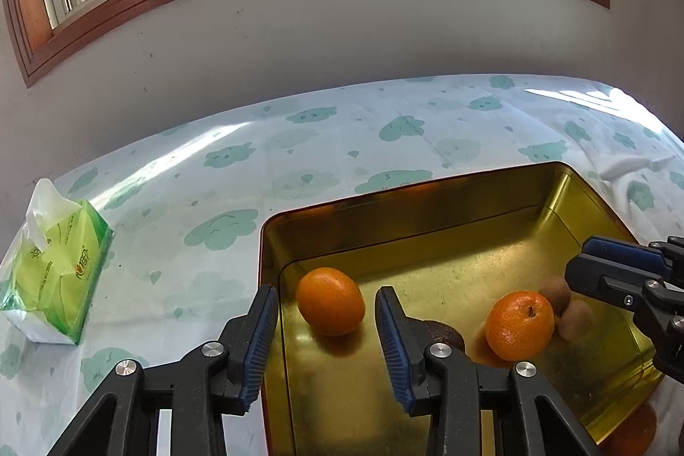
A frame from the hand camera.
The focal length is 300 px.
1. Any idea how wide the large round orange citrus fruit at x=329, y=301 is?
1.3 in
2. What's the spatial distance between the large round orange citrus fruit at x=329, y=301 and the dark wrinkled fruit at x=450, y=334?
2.6 in
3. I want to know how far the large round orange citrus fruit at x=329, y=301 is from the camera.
5.9 in
